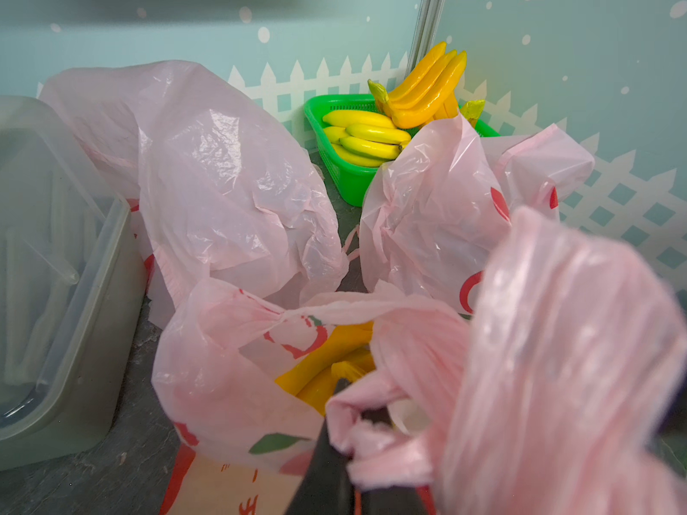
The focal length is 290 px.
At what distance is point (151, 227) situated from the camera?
0.265m

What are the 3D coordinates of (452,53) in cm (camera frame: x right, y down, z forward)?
(23.4, -41.1, 59.6)

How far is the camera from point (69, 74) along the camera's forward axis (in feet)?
0.966

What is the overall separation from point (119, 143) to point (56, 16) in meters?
0.199

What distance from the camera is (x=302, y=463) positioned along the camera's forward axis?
10.6cm

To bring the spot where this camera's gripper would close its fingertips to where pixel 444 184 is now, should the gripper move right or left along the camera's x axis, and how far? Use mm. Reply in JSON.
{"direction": "right", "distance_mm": 100}

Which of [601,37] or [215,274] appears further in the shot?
[601,37]

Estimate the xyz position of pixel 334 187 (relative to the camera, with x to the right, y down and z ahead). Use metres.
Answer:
(-0.015, -0.131, 0.567)

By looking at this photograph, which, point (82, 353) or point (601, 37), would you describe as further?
point (601, 37)

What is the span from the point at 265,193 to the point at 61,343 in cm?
18.0

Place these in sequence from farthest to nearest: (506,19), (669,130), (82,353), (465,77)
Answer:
1. (465,77)
2. (506,19)
3. (669,130)
4. (82,353)

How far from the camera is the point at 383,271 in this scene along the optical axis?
352 millimetres

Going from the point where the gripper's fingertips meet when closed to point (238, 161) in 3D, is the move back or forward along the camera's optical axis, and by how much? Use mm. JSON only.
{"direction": "forward", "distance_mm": 160}

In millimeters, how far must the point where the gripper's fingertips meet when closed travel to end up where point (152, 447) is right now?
281

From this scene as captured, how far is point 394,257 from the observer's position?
0.342 meters

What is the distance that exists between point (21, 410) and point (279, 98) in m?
0.546

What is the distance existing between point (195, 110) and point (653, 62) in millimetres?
654

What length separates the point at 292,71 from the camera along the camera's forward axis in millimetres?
553

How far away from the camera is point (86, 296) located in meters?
0.244

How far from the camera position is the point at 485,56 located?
23.63 inches

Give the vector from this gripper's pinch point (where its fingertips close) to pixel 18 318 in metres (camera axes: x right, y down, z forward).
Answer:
(-0.210, -0.012, 0.096)

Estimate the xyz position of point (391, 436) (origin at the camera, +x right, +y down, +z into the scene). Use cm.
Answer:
(1.2, 4.0, 7.0)

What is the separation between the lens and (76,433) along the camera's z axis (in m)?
0.234

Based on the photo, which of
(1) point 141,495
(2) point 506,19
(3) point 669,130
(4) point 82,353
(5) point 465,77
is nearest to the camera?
(4) point 82,353

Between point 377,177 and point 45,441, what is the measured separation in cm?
37.8

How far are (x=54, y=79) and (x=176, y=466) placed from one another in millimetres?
370
